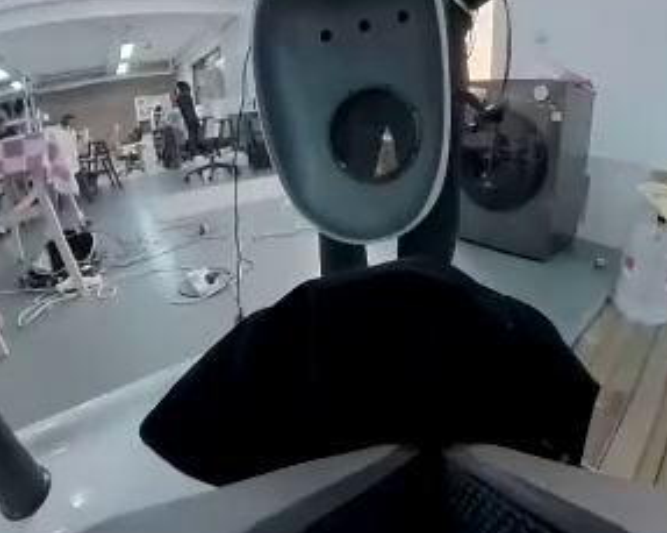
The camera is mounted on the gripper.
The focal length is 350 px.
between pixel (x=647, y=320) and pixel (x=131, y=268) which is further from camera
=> Farther: pixel (x=131, y=268)
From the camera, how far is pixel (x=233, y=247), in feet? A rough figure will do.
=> Close to 7 feet.
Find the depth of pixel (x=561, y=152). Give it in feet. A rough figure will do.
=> About 4 feet.
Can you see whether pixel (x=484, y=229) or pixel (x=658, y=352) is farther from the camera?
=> Pixel (x=484, y=229) sits farther back.
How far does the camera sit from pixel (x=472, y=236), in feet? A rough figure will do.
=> The camera is 6 feet from pixel (x=472, y=236).
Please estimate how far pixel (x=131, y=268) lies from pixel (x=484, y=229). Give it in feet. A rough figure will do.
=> It comes to 6 feet.
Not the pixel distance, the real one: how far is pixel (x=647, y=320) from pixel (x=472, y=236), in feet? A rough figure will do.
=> My estimate is 3 feet.
